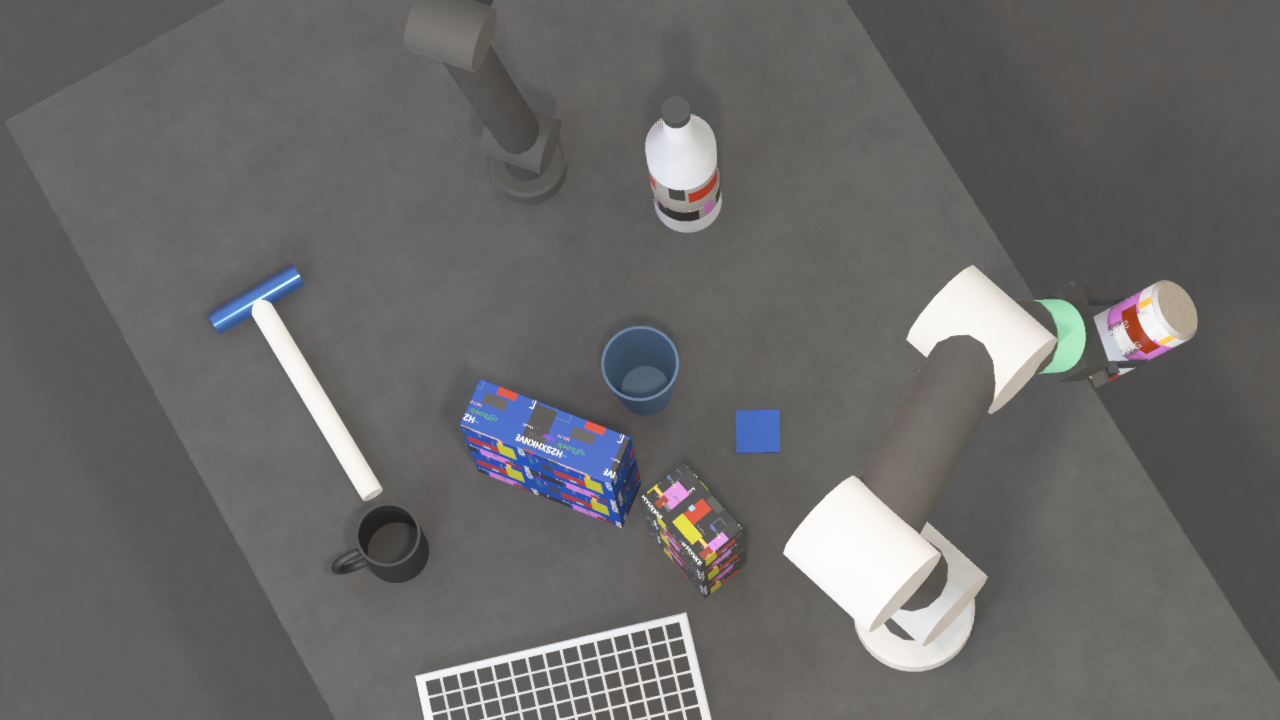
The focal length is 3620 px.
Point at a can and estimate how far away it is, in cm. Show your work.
Position in the image: (1147, 323)
Edge pixels: (1104, 347), (1191, 301)
Size in the image = sqrt((1191 - 1104)^2 + (347 - 301)^2) = 98 px
True size ≈ 10.0 cm
Distance from the camera = focal length * true size / size in the image = 3620 * 10.0 / 98 = 369.4 cm
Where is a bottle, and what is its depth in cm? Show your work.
Position in the image: (683, 168)
Edge pixels: (649, 169), (717, 158)
Size in the image = sqrt((717 - 649)^2 + (169 - 158)^2) = 69 px
True size ≈ 7.4 cm
Distance from the camera = focal length * true size / size in the image = 3620 * 7.4 / 69 = 388.2 cm
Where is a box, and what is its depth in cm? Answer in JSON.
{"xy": [551, 453], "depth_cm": 377.5}
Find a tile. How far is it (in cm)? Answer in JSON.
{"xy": [758, 431], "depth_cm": 397.6}
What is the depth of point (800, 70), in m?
4.091
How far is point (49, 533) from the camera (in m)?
4.727
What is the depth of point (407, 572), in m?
3.921
